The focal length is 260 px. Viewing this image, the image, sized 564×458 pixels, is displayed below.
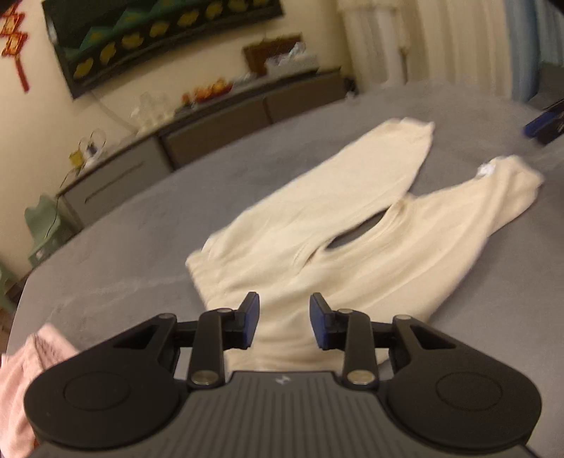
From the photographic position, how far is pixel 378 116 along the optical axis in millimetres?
430

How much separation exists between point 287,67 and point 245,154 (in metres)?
1.128

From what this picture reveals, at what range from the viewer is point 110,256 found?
0.311 meters

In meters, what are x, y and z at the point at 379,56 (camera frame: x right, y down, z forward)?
(0.632, -1.230, 1.358)

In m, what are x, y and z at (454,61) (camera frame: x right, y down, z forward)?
(1.123, -1.181, 1.149)

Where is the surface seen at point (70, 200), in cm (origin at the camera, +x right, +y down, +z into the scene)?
(-113.4, -21.1, 104.0)

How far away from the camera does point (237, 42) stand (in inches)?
50.87

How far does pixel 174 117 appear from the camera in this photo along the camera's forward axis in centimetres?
116.9

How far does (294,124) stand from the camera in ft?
1.602

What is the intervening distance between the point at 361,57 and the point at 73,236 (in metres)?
2.225

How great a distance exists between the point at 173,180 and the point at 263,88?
3.473 ft

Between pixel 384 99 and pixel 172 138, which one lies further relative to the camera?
pixel 172 138

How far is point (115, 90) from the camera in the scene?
1.115 meters

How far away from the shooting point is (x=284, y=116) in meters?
1.344

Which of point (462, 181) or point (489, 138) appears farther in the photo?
point (489, 138)

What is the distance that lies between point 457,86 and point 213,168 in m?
0.723

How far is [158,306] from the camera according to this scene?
219 mm

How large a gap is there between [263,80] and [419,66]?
3.776ft

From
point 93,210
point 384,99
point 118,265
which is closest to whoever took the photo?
point 118,265

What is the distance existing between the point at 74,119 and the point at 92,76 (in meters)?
0.292

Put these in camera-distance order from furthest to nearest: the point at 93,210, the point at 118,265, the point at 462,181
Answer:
the point at 93,210 > the point at 118,265 > the point at 462,181

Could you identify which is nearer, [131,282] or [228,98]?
[131,282]

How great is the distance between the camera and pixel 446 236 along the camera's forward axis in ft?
0.514
